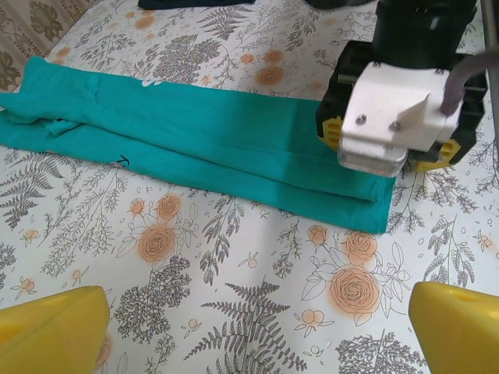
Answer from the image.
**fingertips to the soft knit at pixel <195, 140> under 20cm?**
no

